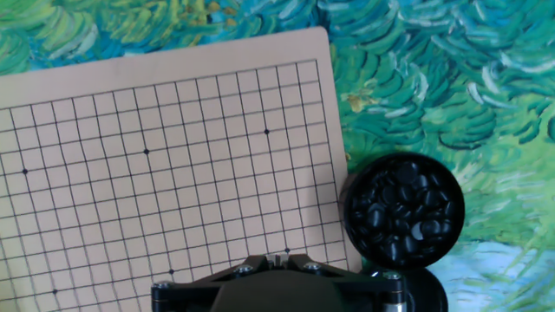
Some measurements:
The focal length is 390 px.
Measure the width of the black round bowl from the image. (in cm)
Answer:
About 12.8 cm.
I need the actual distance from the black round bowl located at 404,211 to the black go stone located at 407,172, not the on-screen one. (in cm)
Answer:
About 4.2 cm.
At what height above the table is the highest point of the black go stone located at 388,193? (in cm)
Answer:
About 3.4 cm.
